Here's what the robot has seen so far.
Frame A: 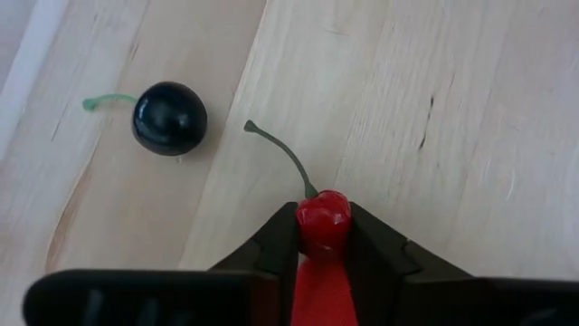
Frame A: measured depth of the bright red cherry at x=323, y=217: 3.4 inches
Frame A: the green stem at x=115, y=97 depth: 4.0 inches
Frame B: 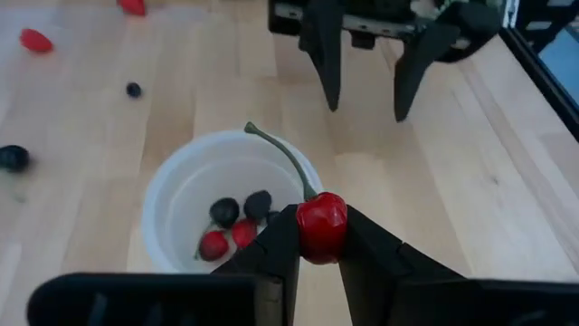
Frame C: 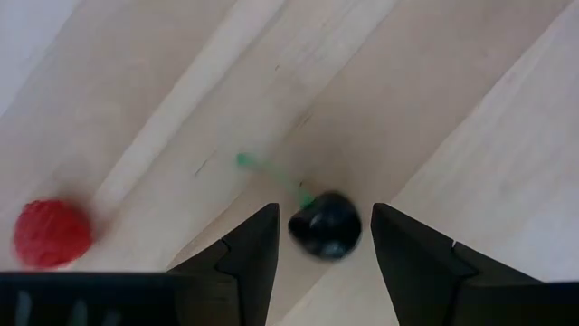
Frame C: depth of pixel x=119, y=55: 4.0 inches
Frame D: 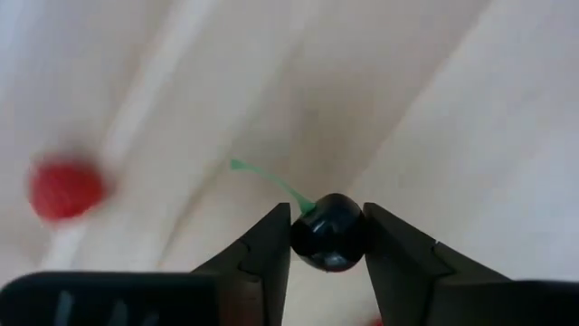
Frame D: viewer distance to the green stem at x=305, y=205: 3.8 inches
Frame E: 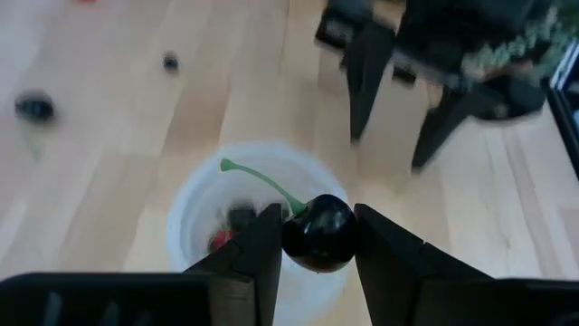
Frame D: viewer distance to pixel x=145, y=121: 4.2 inches
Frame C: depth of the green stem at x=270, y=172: 4.2 inches
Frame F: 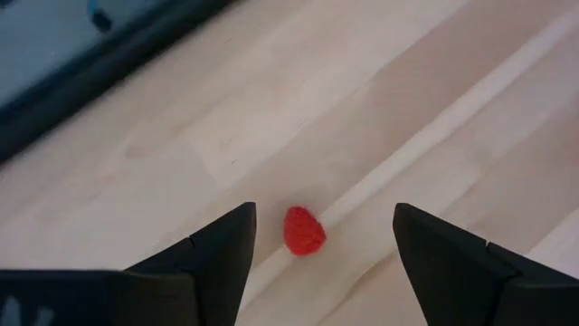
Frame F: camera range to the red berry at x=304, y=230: 6.3 inches
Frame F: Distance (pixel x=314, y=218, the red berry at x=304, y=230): 0.5 inches
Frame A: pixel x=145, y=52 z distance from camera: 4.0 inches
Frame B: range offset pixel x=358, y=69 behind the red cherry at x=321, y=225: 10.8 inches
